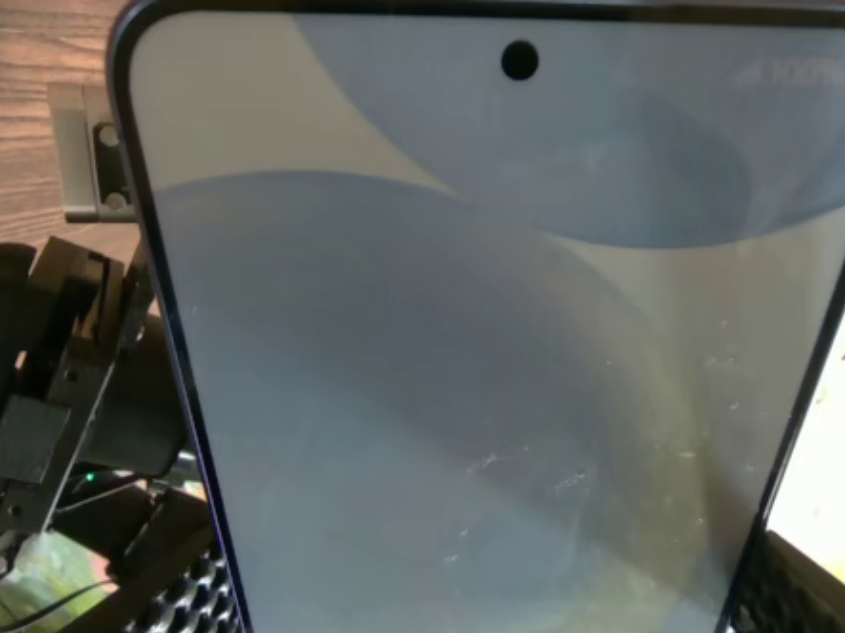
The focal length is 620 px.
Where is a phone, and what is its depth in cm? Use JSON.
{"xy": [508, 210], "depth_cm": 6.4}
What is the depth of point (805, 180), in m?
0.062
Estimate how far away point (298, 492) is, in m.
0.081
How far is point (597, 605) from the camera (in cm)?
8.9
